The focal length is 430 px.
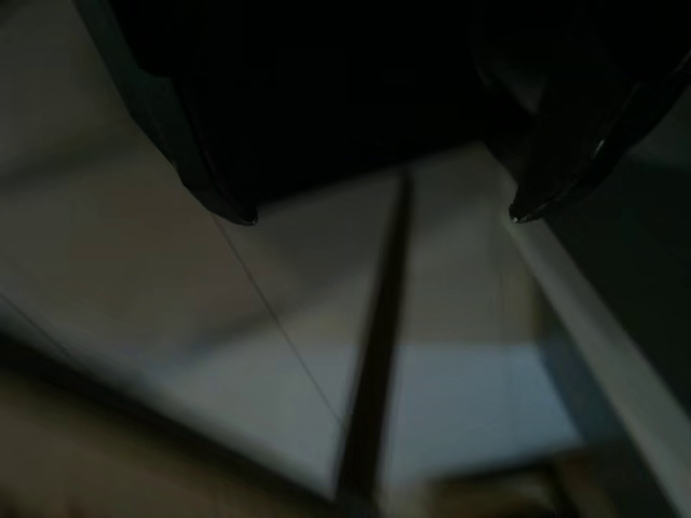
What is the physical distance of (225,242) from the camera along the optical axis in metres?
0.99

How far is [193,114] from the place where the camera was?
76 mm

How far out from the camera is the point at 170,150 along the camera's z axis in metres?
0.08

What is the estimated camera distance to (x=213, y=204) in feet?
0.33

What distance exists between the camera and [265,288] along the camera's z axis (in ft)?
3.61

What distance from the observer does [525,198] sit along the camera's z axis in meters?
0.12

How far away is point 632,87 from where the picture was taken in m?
0.07

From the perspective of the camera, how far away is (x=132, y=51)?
6.7 cm

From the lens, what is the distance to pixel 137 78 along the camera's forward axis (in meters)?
0.07
